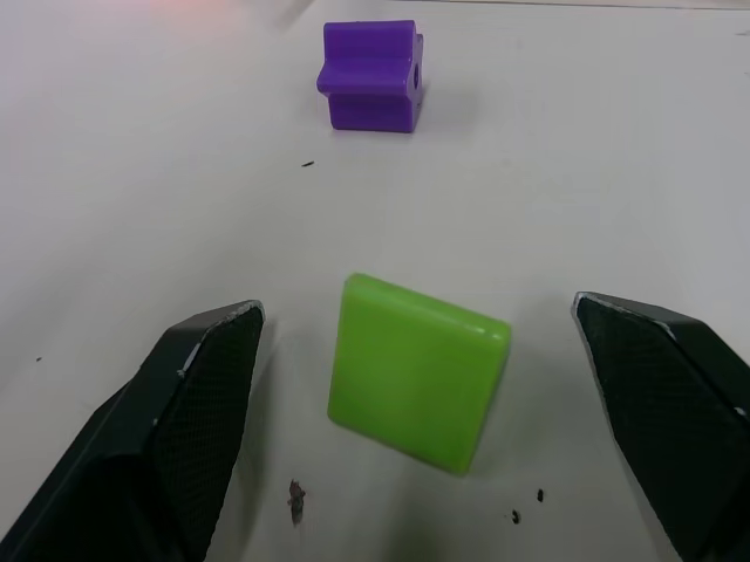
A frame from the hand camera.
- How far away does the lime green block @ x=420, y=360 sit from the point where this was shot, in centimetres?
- 7.9 centimetres.
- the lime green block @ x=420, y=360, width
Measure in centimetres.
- 2.8 centimetres.
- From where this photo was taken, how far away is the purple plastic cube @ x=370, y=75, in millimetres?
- 139 millimetres.
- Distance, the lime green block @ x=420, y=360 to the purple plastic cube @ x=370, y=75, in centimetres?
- 9.7 centimetres.
